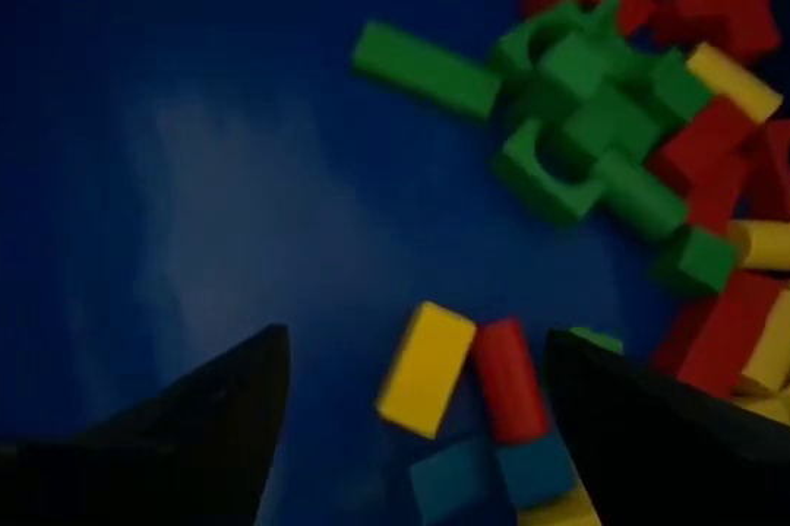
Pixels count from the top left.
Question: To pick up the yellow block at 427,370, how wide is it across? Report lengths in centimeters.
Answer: 3.2 centimeters

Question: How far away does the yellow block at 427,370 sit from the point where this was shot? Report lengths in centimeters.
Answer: 23.1 centimeters

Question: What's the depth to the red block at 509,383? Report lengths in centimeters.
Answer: 23.4 centimeters

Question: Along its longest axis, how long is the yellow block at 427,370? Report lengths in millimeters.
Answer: 61 millimeters

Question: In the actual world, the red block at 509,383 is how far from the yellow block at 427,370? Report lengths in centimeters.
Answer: 4.1 centimeters

